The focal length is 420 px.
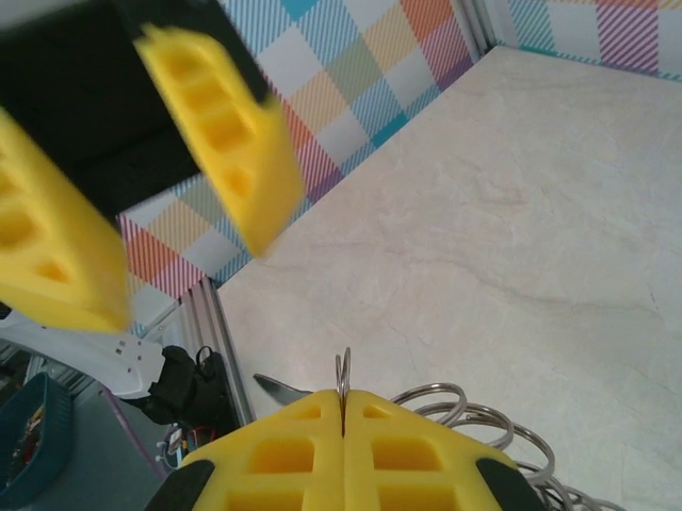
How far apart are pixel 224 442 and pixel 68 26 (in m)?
0.12

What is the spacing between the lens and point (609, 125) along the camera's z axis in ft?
1.77

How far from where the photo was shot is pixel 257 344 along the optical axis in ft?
2.19

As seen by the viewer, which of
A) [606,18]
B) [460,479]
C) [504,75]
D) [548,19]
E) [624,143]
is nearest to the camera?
[460,479]

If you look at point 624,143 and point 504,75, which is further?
point 504,75

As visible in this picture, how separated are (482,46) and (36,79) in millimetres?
870

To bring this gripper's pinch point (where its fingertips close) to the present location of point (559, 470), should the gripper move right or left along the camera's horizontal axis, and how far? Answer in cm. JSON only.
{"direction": "right", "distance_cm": 19.5}

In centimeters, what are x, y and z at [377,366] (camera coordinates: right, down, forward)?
(5.2, 13.7, 52.3)

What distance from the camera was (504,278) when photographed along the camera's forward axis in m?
0.50

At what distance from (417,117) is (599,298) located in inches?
19.00

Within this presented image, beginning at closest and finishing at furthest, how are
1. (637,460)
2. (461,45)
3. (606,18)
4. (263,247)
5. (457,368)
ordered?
(263,247), (637,460), (457,368), (606,18), (461,45)

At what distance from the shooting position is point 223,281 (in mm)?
883

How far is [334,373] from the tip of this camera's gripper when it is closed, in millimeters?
476

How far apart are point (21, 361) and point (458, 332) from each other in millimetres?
1206

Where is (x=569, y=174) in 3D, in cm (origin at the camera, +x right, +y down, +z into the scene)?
(29.9, -10.6, 53.2)

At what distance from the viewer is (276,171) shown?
0.354 feet

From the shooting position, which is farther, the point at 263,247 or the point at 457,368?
the point at 457,368

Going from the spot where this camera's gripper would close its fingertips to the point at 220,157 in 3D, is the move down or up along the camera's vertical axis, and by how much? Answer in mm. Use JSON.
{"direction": "up", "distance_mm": 60}

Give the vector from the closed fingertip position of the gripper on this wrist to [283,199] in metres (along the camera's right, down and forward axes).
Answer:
(-0.016, -0.051, 0.020)

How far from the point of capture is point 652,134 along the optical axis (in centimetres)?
50.0

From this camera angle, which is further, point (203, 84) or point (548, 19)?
point (548, 19)

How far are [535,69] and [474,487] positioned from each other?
77.4 centimetres

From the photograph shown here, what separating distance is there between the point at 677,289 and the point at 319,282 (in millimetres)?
447

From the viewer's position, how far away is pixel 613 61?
605mm

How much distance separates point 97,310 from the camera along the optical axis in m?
0.09

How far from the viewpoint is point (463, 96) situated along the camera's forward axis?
743mm

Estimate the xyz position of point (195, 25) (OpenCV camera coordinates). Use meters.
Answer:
(-0.039, -0.064, 0.115)
